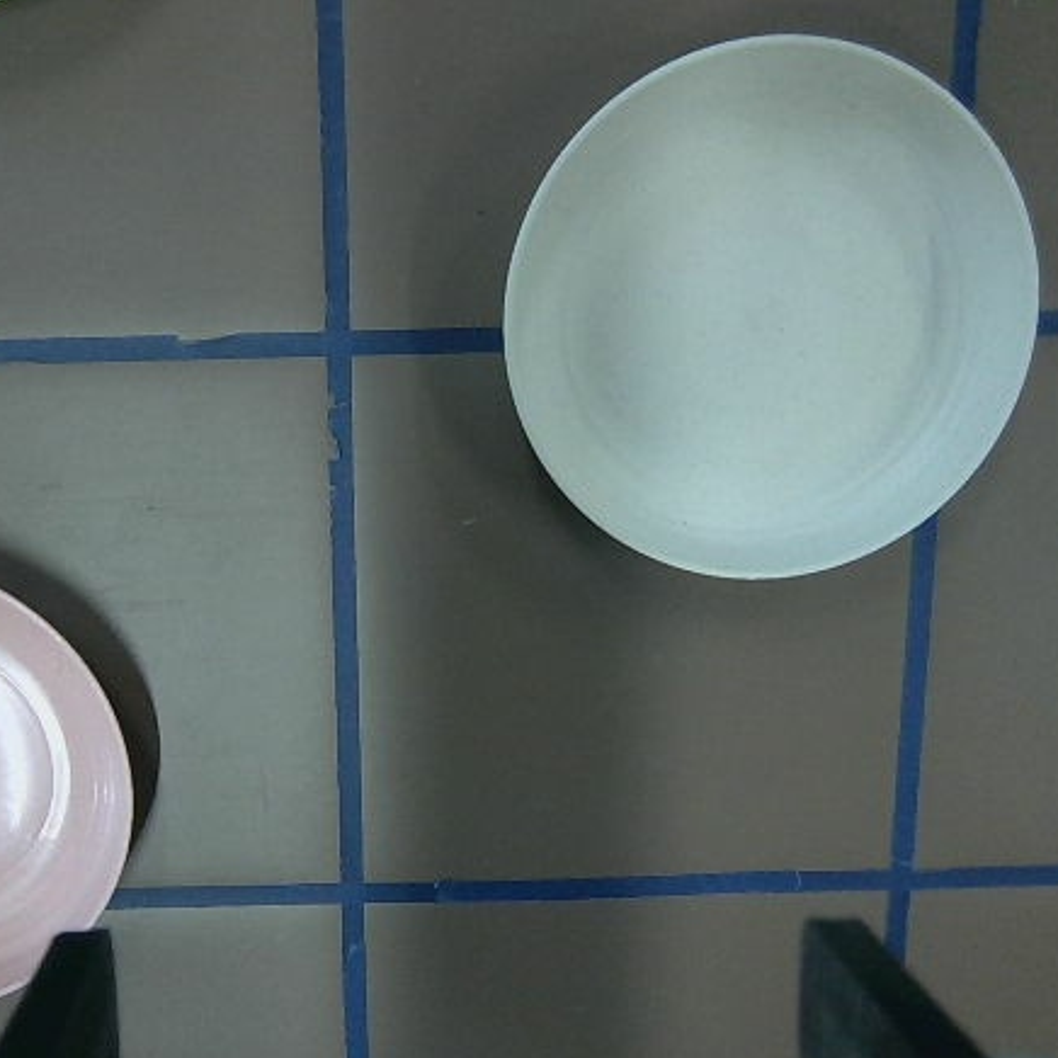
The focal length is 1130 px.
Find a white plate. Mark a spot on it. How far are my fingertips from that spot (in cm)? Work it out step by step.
Where the fingertips would meet: at (450, 949), depth ≈ 16.0 cm
White plate: at (770, 321), depth ≈ 44.6 cm
Ahead = object depth - fingertip depth = 44.6 - 16.0 = 28.6 cm
Right of the fingertips ≈ 14.9 cm
Down from the fingertips ≈ -14.6 cm
Distance = sqrt(ahead^2 + right^2 + down^2) = sqrt(28.6^2 + 14.9^2 + (-14.6)^2) = 35.4 cm
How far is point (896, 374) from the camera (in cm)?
45.0
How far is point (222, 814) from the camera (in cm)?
49.5
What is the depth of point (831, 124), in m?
0.42
